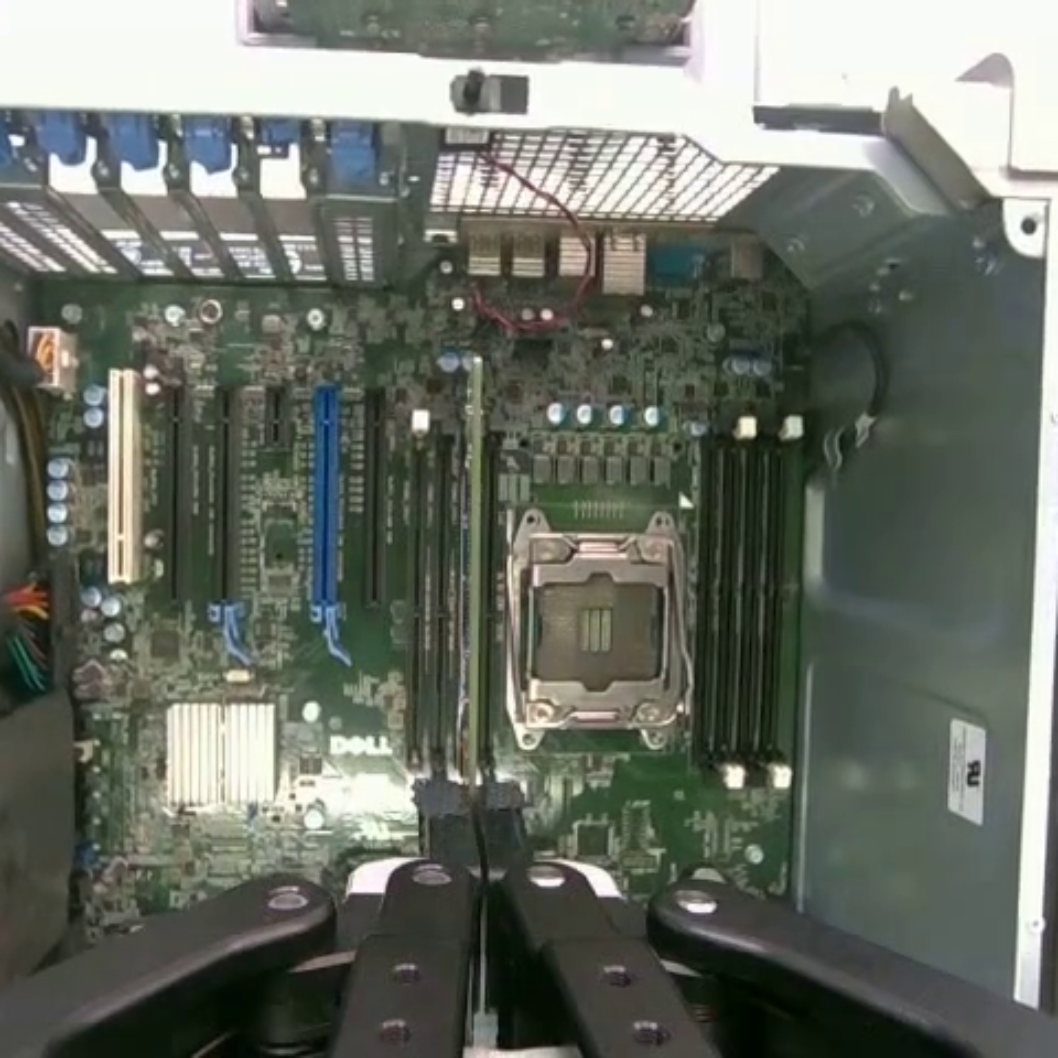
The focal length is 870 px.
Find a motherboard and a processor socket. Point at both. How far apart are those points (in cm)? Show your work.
Motherboard: at (389, 538), depth ≈ 36.8 cm
Processor socket: at (596, 607), depth ≈ 37.2 cm
Difference in the image plane ≈ 9.3 cm
Depth difference = 37.2 - 36.8 = 0.4 cm
Distance = √(difference in the image plane² + depth difference²) = √(9.3² + 0.4²) = 9.3 cm
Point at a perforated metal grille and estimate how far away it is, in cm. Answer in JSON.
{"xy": [605, 175], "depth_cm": 28.7}
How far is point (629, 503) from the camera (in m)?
0.374
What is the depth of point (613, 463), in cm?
37.0
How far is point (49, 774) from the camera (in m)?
0.317
